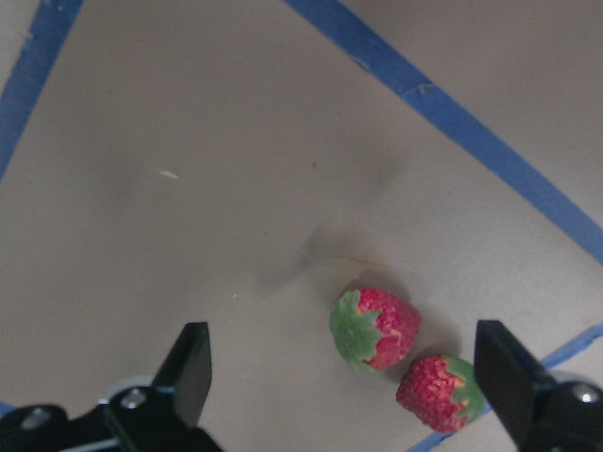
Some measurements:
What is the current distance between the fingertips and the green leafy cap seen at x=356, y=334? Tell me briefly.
Approximately 0.6 centimeters.
